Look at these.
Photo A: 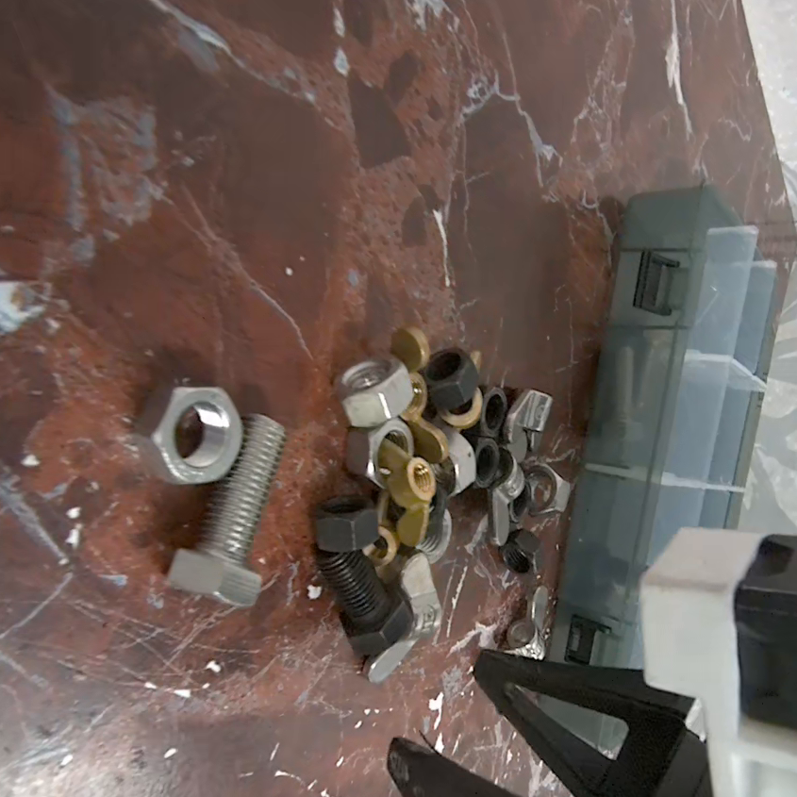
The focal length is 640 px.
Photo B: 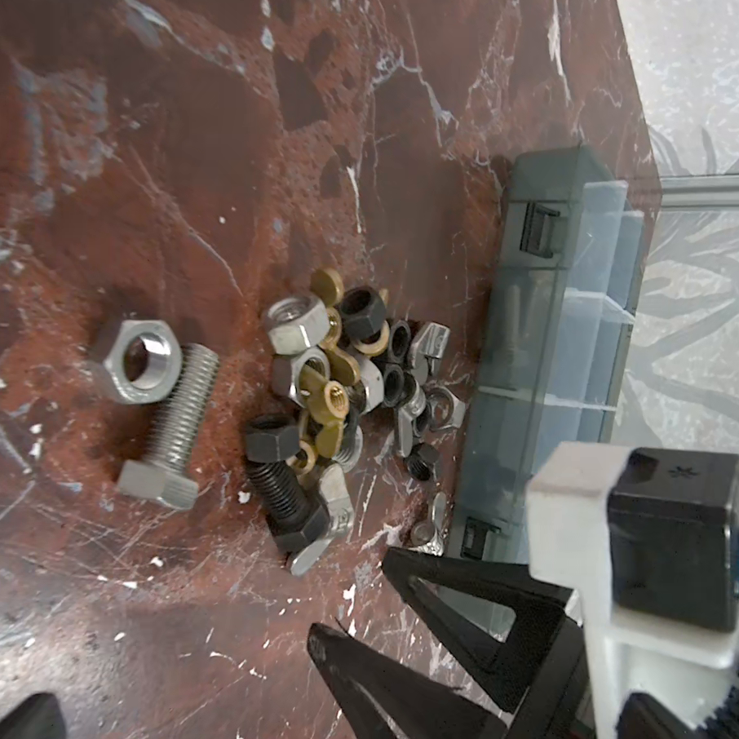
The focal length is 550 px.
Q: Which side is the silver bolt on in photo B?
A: Left
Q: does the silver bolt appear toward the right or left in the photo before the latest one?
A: Left
